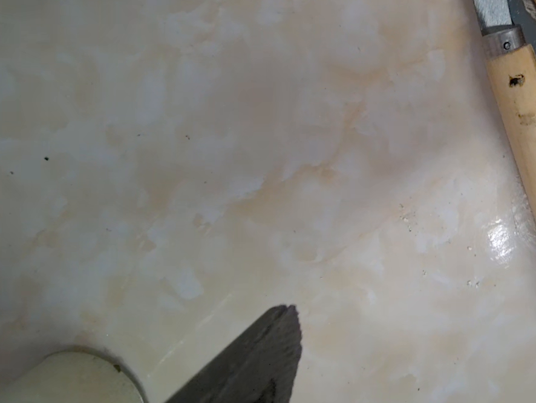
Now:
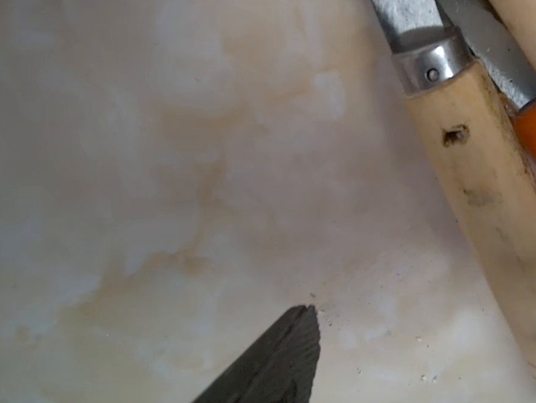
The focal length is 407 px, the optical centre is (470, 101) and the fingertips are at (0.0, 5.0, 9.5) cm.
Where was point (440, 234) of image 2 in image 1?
[493, 166]
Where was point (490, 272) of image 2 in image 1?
[529, 175]
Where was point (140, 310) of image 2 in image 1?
[283, 208]
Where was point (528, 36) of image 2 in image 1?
out of view
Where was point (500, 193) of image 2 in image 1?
out of view
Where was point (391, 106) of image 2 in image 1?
[472, 75]
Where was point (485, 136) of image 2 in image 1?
[533, 83]
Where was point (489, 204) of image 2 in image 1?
[532, 124]
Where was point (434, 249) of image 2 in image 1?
[487, 177]
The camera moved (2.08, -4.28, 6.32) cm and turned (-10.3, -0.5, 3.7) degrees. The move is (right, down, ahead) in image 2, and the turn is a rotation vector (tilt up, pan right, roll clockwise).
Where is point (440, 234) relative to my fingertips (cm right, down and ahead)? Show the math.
Same point in image 1: (493, 166)
Lens distortion: small
With the camera's turn undone = (493, 166) rotated by (10.3, 0.5, -3.7) degrees = (498, 91)
Disparity in y = 91 − 234 = -143 px
Pixels from centre = 91 − 101 = -10 px
Depth = (focal length × move down − pixels from centre × move ahead) ÷ disparity = (407 × (-4.28) − (-10) × 6.32) ÷ (-143) = (-1741.96 − (-63.2)) ÷ (-143) = -1678.76 ÷ (-143) = 11.7 cm
Right of the camera ≈ -0.9 cm
Down from the camera ≈ 3.6 cm
Offset = (right, down, depth) − fingertips = (-0.9, 3.6, 11.7) − (0.0, 5.0, 9.5) = (-0.9, -1.4, 2.2) cm
Would closing now pinch that exact spot? no
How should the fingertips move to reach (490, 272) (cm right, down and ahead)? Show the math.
Same point in image 1: (529, 175)
Lens distortion: small
With the camera's turn undone = (529, 175) rotated by (10.3, 0.5, -3.7) degrees = (534, 97)
Disparity in y = 97 − 272 = -175 px
Pixels from centre = 97 − 101 = -4 px
Depth = (focal length × move down − pixels from centre × move ahead) ÷ disparity = (407 × (-4.28) − (-4) × 6.32) ÷ (-175) = (-1741.96 − (-25.28)) ÷ (-175) = -1716.68 ÷ (-175) = 9.8 cm
Right of the camera ≈ 0.5 cm
Down from the camera ≈ 3.9 cm
Offset = (right, down, depth) − fingertips = (0.5, 3.9, 9.8) − (0.0, 5.0, 9.5) = (0.5, -1.1, 0.3) cm
Would closing now pinch that exact spot? maybe
